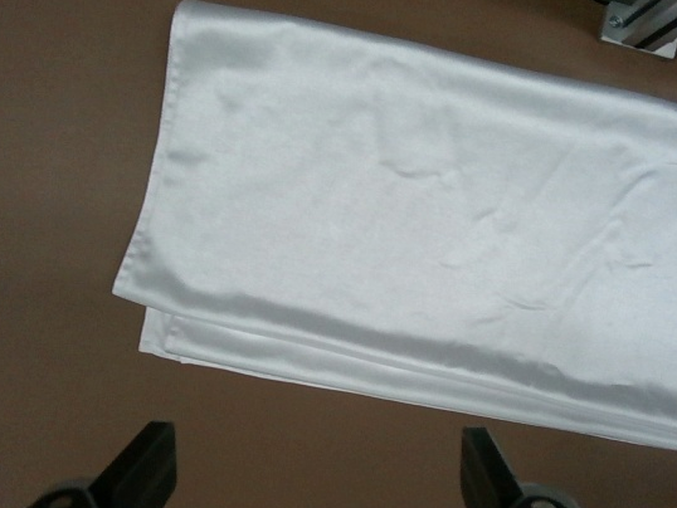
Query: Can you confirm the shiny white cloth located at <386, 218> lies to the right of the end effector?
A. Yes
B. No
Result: A. Yes
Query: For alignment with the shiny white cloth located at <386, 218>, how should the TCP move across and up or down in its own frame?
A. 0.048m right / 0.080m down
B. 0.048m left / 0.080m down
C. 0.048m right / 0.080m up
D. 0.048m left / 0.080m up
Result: C. 0.048m right / 0.080m up
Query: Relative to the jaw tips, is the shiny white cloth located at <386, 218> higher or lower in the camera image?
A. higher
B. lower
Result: A. higher
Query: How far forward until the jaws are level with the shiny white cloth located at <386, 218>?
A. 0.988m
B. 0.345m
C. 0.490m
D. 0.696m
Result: B. 0.345m
